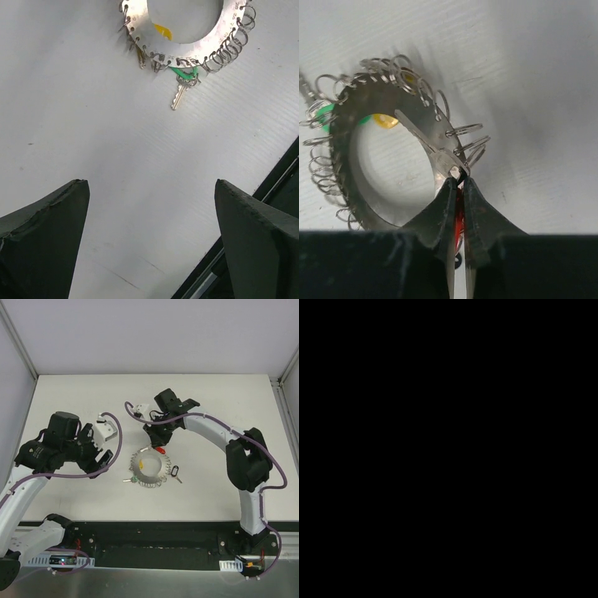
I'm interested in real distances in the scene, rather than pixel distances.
As the crow flies, the spot at 397,215 to the spot at 596,60 is 19.5 centimetres.
The depth of the coils at 463,132 is 20.4 centimetres.
The depth at the spot at 529,282 is 2.9 centimetres.
The distance from the camera to the spot at 596,60 is 17.1 centimetres.
The depth of the spot at 594,91 is 17.7 centimetres.
In this image, the depth of the spot at 392,94 is roughly 19.9 centimetres.
